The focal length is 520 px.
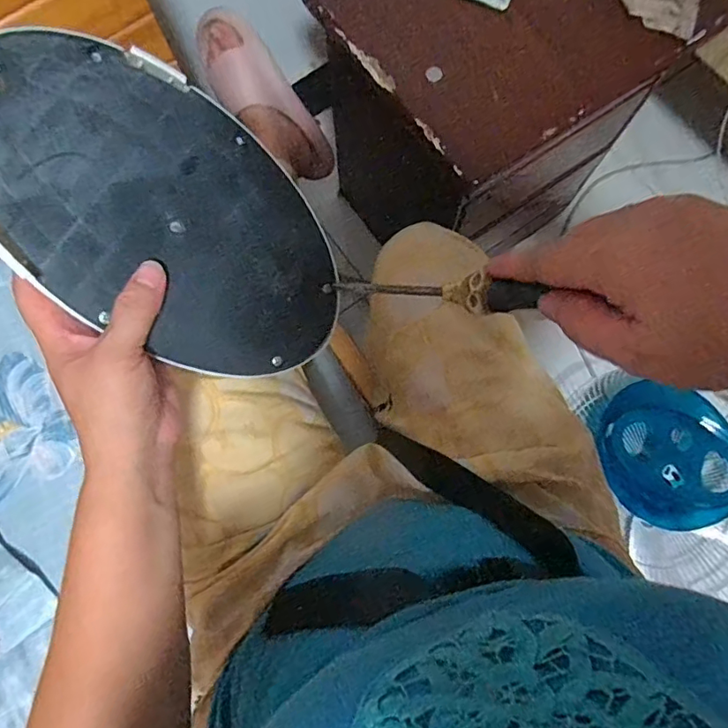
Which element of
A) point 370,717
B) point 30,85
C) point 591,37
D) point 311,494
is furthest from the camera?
point 591,37

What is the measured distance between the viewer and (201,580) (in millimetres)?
391

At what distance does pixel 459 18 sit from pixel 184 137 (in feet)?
1.495

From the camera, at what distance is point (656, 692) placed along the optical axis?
0.204 m

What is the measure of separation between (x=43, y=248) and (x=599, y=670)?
1.057 feet

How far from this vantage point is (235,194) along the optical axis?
309 millimetres

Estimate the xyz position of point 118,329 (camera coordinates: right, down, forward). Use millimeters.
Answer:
(-128, -18, 271)

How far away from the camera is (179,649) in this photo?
0.298m

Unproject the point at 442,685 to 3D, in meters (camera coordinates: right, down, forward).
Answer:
(0.031, 0.129, 0.215)

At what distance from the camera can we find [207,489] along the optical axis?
38.7 cm

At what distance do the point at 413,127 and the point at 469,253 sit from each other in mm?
162

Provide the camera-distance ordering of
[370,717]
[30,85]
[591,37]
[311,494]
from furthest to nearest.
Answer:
[591,37]
[311,494]
[30,85]
[370,717]

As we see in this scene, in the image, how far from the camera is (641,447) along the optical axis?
2.886 ft

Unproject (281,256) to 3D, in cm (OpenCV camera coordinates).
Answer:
(-5.3, -6.9, 33.1)

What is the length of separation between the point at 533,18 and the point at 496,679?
2.119ft

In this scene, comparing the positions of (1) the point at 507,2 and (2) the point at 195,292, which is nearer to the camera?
(2) the point at 195,292

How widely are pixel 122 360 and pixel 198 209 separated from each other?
97 millimetres

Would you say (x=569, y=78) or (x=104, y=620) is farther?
(x=569, y=78)

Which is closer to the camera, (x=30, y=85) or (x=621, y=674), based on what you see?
(x=621, y=674)

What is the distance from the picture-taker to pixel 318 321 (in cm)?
34.6

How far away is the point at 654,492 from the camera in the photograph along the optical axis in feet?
2.860

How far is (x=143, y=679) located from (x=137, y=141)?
286mm

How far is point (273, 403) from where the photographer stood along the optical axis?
0.427m
